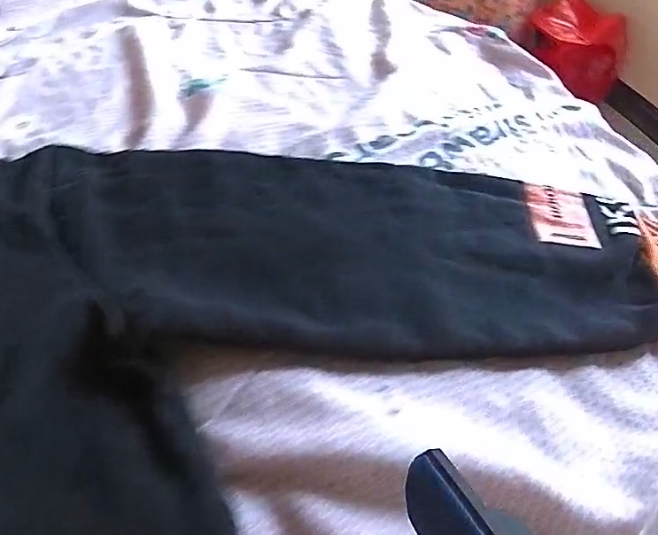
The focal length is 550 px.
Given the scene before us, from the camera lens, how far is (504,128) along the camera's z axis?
1.193 feet

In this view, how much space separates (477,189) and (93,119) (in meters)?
0.255

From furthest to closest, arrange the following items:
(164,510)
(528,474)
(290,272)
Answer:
(290,272), (528,474), (164,510)

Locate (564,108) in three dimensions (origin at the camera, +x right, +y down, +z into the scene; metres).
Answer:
(0.197, -0.126, 0.399)

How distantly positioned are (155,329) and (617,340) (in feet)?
0.738

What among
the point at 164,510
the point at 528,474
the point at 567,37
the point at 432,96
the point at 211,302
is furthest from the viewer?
the point at 567,37

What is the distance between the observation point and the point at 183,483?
0.168m

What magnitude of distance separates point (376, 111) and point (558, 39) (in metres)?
1.170

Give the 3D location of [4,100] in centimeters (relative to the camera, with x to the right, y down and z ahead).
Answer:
(-24.8, -13.9, 36.1)

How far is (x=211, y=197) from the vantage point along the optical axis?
0.284 metres

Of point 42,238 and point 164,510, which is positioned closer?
point 164,510

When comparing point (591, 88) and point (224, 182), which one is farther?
point (591, 88)

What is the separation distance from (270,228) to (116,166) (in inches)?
4.10

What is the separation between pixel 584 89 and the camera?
1371 millimetres

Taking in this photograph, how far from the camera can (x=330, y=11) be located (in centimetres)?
47.4

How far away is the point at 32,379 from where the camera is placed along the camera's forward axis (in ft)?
0.636

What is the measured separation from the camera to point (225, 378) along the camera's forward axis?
8.18 inches

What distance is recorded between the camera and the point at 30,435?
0.584 ft

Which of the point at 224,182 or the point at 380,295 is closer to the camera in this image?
the point at 380,295

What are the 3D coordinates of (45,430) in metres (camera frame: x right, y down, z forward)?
(-0.106, 0.063, 0.180)

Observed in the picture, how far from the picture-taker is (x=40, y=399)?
18.9cm

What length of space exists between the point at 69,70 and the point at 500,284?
0.364 m

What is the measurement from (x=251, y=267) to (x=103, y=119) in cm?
17.9
